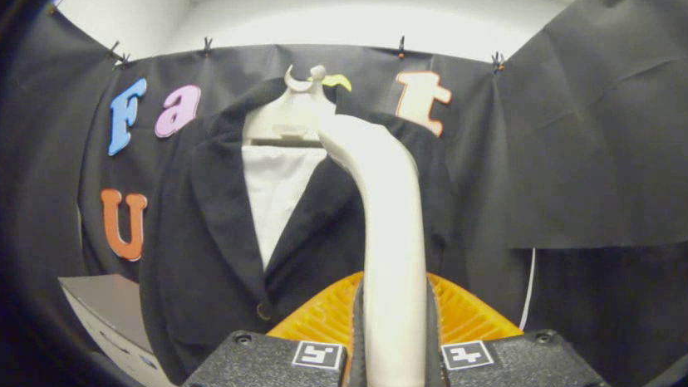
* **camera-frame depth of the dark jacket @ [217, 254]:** 0.280 m
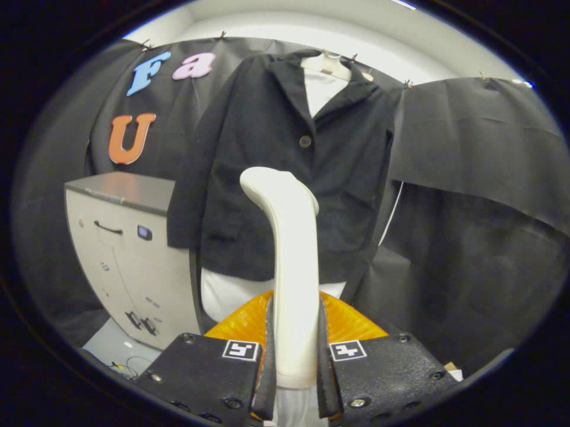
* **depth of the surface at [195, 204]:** 0.341 m
